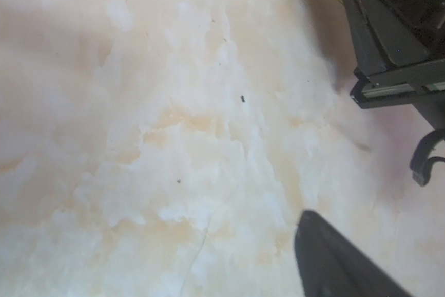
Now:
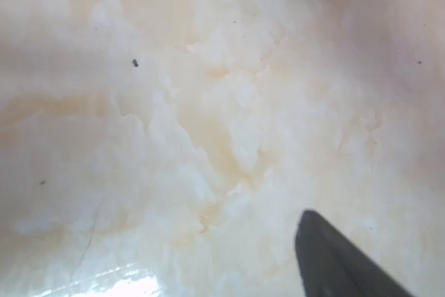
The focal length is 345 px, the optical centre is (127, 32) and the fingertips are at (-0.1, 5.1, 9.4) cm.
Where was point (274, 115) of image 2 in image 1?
[330, 168]
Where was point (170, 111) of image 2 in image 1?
[262, 145]
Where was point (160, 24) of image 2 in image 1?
[260, 70]
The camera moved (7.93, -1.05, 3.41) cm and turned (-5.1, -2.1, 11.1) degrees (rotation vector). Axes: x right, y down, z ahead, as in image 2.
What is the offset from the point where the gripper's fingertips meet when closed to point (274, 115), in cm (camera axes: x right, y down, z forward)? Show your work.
In image 1: (330, 168)
Lens distortion: small
Corrected for the turn = (330, 168) rotated by (5.1, 2.1, -11.1) degrees = (361, 94)
Disparity in x = 361 - 274 = 87 px
Pixels from centre = 361 - 127 = 234 px
Depth = (focal length · move right - pixels from centre · move ahead) / disparity = (345 · 7.93 - 234 · 3.41) / 87 = (2735.85 - 797.94) / 87 = 1937.91 / 87 = 22.3 cm
Right of the camera ≈ 9.5 cm
Down from the camera ≈ 5.0 cm
From the fingertips = (right, down, depth) - fingertips = (9.5, 5.0, 22.3) - (-0.1, 5.1, 9.4) = (9.6, -0.1, 12.9) cm
If I closed now, would that point be between the fingertips? no
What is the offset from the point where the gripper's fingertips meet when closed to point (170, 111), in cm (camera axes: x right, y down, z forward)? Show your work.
In image 1: (262, 145)
Lens distortion: small
Corrected for the turn = (262, 145) rotated by (5.1, 2.1, -11.1) degrees = (290, 85)
Disparity in x = 290 - 170 = 120 px
Pixels from centre = 290 - 127 = 163 px
Depth = (focal length · move right - pixels from centre · move ahead) / disparity = (345 · 7.93 - 163 · 3.41) / 120 = (2735.85 - 555.83) / 120 = 2180.02 / 120 = 18.2 cm
Right of the camera ≈ 2.2 cm
Down from the camera ≈ 3.9 cm
From the fingertips = (right, down, depth) - fingertips = (2.2, 3.9, 18.2) - (-0.1, 5.1, 9.4) = (2.3, -1.2, 8.8) cm
If I closed now, would that point be between the fingertips? no
